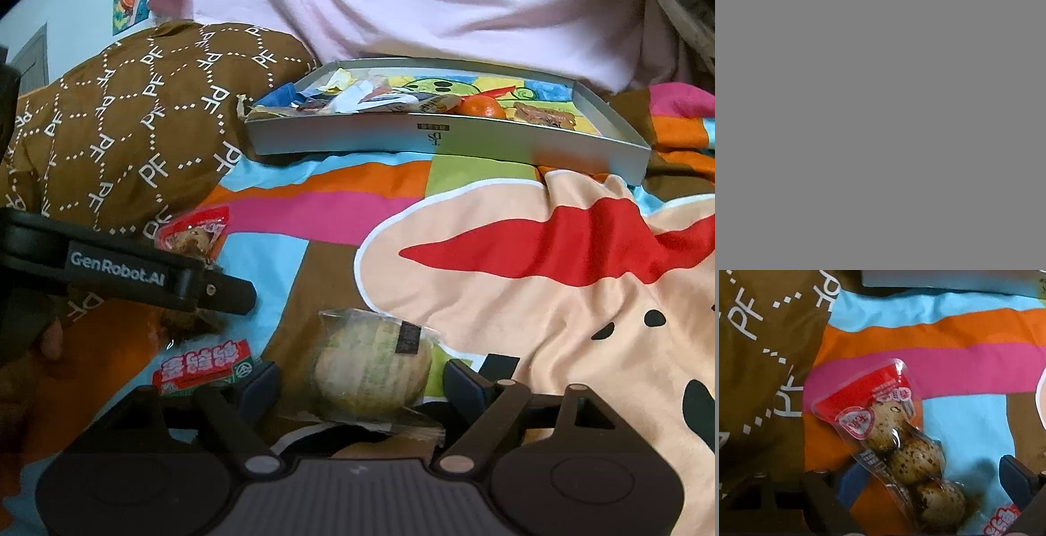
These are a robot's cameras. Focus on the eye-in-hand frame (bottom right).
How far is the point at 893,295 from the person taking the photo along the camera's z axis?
236 mm

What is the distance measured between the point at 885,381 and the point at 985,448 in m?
0.07

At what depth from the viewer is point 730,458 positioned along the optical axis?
0.12 m

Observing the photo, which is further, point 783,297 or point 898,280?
point 898,280

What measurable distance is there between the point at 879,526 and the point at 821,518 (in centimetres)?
6.7

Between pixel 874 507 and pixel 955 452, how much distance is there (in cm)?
5.7

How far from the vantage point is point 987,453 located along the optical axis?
15.8 cm

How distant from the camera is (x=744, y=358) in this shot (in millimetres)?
150

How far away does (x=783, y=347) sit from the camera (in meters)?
0.17

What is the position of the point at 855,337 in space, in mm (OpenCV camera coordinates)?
(-21, -49, 205)

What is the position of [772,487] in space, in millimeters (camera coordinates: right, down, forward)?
(-41, 30, 93)

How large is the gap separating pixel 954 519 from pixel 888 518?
3.4 cm

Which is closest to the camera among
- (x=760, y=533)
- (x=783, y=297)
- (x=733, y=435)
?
(x=760, y=533)

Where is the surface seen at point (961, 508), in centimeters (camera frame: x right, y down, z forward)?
(3.8, 5.4, 12.9)

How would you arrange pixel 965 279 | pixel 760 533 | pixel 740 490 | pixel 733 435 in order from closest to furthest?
pixel 760 533
pixel 740 490
pixel 733 435
pixel 965 279

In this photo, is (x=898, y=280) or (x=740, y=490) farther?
(x=898, y=280)

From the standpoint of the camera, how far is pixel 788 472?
0.14 metres

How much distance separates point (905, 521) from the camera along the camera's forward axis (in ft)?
0.44

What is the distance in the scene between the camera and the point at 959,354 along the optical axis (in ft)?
0.60

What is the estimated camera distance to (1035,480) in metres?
0.10

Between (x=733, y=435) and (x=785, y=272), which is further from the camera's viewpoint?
(x=785, y=272)

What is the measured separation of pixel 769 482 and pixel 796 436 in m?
0.06

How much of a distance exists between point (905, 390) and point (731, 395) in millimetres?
101
